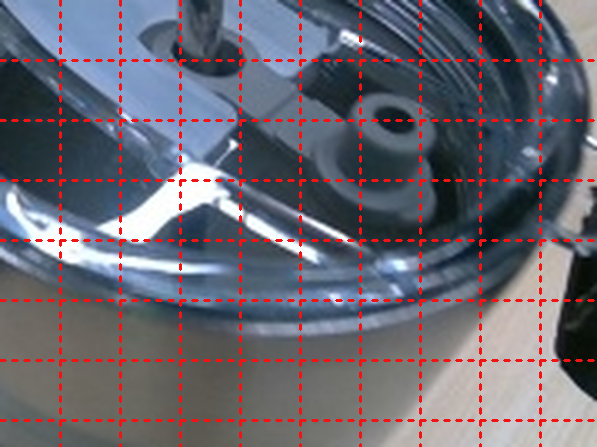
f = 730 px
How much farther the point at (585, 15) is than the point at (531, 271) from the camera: 14.1 centimeters.
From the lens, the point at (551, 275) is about 30.7 centimeters away.
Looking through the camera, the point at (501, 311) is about 28.9 centimeters away.
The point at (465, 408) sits 25.9 centimeters from the camera.
